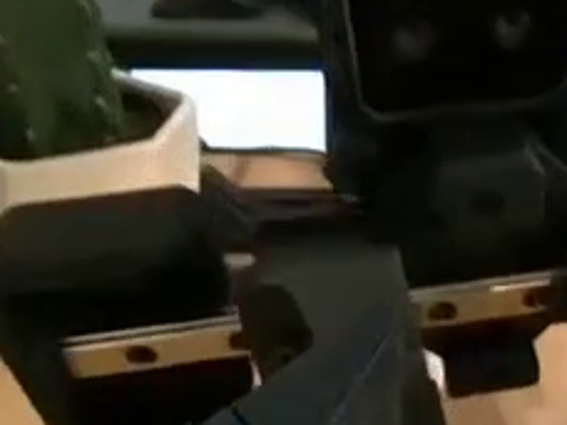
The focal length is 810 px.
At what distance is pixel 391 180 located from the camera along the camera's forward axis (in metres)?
0.159

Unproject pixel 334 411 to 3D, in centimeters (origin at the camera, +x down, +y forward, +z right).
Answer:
(1.8, 7.5, 0.5)

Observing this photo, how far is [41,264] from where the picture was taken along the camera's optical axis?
0.155m

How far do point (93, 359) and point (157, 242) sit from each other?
0.030 m

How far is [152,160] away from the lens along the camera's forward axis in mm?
468

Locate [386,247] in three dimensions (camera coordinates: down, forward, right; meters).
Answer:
(0.006, 0.150, 0.019)

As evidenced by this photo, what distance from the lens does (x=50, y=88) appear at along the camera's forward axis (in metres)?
0.467

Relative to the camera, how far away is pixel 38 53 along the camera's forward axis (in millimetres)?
454

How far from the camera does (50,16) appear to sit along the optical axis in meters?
0.445

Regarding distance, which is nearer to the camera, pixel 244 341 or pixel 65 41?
pixel 244 341

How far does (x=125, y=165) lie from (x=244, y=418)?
397mm

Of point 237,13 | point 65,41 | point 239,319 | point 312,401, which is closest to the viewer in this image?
point 312,401

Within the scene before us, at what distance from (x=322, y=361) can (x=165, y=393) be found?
0.329 ft

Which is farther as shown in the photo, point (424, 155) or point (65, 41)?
point (65, 41)

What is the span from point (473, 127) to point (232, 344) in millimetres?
64

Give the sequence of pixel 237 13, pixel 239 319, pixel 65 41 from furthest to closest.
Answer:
1. pixel 237 13
2. pixel 65 41
3. pixel 239 319

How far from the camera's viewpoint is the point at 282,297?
0.482 feet

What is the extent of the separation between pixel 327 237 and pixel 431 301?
0.027m

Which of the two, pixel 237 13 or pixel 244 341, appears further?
pixel 237 13

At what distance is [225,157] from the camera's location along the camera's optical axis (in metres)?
0.777

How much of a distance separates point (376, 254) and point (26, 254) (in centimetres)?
6.1

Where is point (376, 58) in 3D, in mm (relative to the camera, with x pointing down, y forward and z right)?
(-27, 144, 17)

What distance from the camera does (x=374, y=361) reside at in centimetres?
8.7
